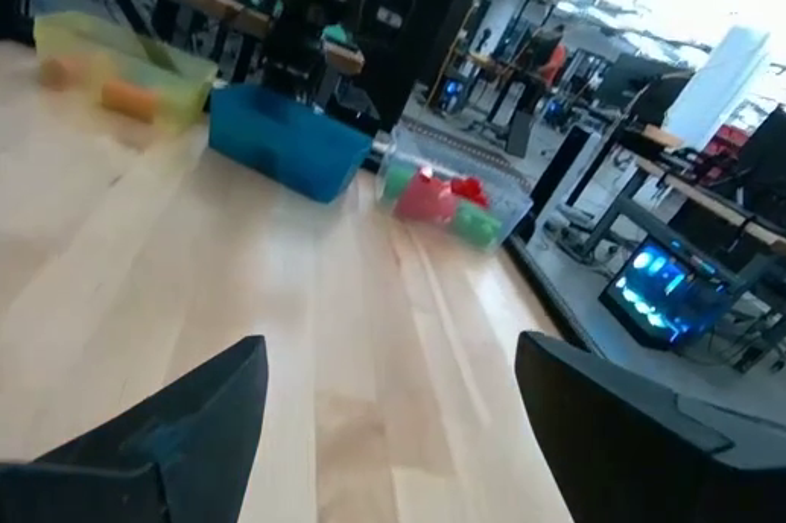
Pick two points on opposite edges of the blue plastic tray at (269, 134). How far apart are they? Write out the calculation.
Real size ≈ 18.2 cm
Edges: (212, 103), (353, 174)
Size in the image = sqrt((353 - 212)^2 + (174 - 103)^2) = 158 px
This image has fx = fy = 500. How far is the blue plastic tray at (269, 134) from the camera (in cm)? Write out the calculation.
Distance from the camera = focal length * real size / size in the image = 500 * 18.2 / 158 = 57.6 cm
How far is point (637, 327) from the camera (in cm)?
298.5
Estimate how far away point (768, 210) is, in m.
3.168
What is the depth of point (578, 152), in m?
2.574
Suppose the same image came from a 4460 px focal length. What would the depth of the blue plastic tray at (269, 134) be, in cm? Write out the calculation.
Distance from the camera = focal length * real size / size in the image = 4460 * 18.2 / 158 = 513.7 cm
